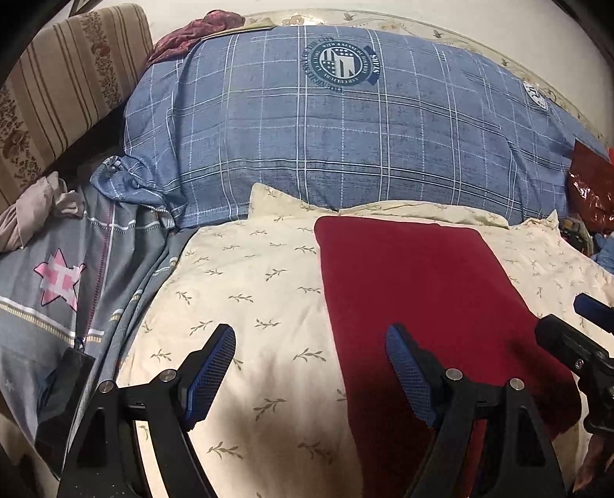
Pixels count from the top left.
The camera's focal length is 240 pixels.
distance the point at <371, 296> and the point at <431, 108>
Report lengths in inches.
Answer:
17.2 in.
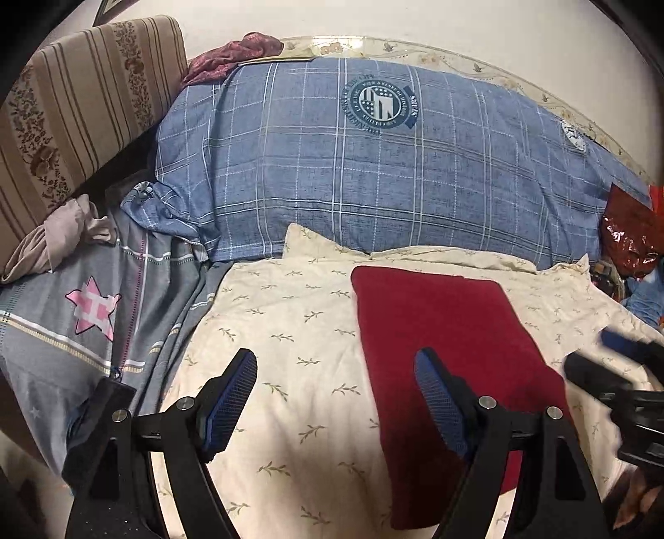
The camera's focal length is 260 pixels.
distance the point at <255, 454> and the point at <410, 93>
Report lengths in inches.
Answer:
24.3 in.
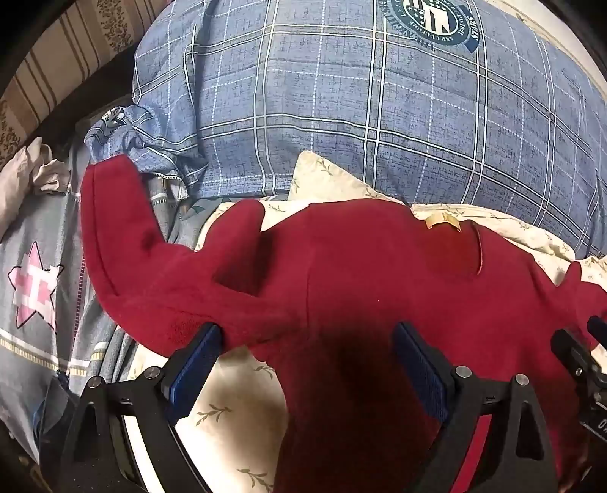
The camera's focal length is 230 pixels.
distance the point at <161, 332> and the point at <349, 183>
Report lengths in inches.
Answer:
12.3 in.
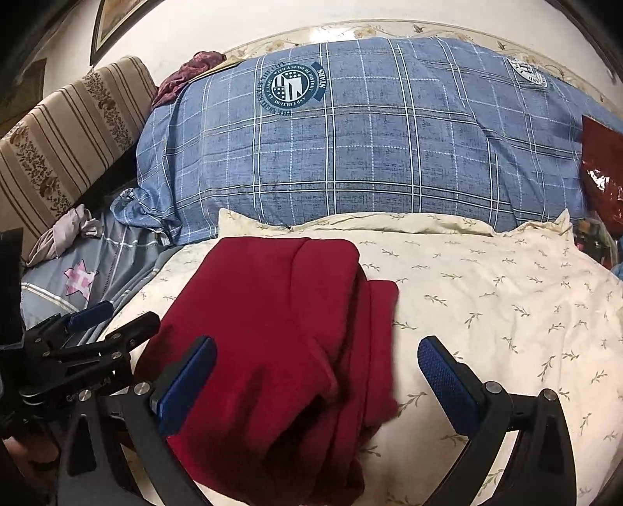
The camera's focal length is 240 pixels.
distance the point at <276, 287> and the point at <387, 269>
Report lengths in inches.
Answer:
6.3 in.
